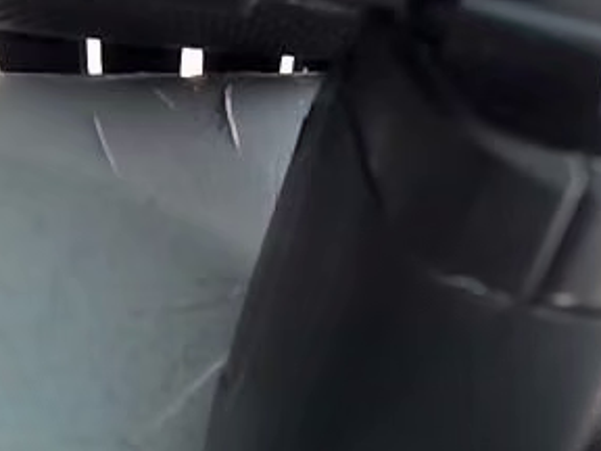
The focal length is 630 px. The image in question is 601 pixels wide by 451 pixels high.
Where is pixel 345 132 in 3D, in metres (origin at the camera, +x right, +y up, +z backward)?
(0.004, 0.008, -0.056)

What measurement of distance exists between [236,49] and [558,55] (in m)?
0.04

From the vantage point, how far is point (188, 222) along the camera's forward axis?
0.08m

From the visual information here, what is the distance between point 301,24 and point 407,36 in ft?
0.05

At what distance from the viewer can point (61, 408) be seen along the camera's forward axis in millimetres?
82

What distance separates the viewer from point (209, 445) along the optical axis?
0.08 metres

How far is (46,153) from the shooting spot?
3.24 inches

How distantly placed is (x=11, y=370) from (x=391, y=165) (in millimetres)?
58

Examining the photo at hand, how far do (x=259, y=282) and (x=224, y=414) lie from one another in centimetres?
1.7

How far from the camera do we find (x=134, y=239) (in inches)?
3.22

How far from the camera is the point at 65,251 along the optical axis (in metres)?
0.08

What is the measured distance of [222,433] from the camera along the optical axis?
73mm

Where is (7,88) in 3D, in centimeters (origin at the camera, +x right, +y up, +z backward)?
(-4.2, 1.9, -8.6)

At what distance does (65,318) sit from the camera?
0.266 feet

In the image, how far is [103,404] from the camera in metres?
0.08

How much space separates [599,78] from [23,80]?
0.07m

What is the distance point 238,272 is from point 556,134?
0.04m

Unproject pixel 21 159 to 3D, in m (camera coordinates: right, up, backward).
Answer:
(-0.037, 0.009, -0.082)
